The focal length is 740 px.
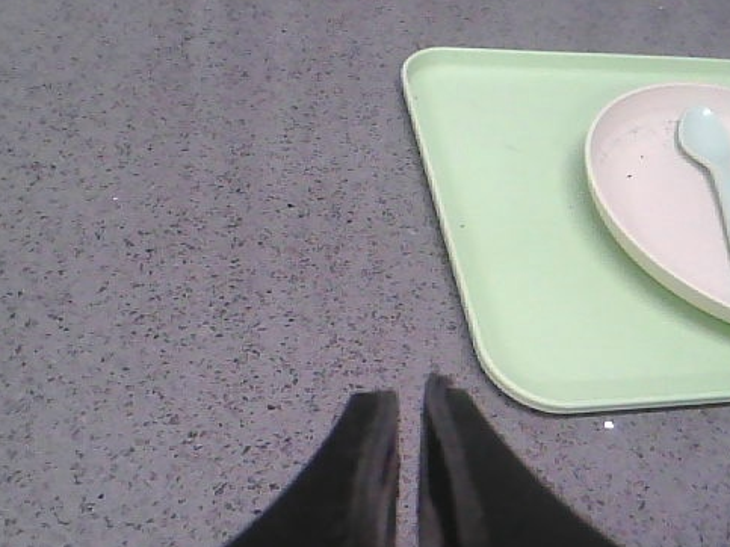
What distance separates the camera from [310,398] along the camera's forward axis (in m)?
0.310

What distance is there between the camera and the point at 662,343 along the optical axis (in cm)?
34.9

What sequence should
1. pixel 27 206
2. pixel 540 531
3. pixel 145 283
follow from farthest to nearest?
1. pixel 27 206
2. pixel 145 283
3. pixel 540 531

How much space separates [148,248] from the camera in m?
0.353

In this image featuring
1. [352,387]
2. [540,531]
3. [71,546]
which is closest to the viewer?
[540,531]

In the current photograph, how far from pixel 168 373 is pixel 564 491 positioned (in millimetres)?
167

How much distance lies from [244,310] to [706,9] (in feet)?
1.573

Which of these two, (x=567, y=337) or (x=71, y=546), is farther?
(x=567, y=337)

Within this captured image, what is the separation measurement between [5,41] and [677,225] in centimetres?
39.6

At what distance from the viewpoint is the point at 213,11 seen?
0.493m

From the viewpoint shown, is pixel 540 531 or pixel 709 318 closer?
pixel 540 531

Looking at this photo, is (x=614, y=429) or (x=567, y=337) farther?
(x=567, y=337)

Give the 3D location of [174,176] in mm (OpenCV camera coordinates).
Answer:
(-97, -50, 386)

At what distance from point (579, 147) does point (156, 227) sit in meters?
0.249

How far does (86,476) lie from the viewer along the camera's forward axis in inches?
10.95

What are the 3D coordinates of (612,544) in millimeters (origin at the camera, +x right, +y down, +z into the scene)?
(25, 27, 73)

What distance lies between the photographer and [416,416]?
0.311 m

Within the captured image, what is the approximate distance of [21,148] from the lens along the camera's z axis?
1.266ft

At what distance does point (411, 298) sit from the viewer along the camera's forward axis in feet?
1.152

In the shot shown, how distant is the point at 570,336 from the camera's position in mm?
346

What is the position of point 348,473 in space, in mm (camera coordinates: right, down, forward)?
(-2, 24, 90)

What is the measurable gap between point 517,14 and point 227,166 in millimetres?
274

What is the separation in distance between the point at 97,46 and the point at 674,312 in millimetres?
359
